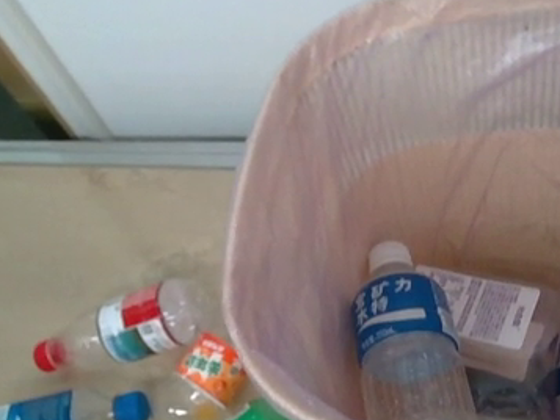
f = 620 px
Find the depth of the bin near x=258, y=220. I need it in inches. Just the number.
11
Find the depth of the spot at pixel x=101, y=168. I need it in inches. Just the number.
31
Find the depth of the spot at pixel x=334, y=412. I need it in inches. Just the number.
8
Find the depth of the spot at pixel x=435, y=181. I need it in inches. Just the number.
17
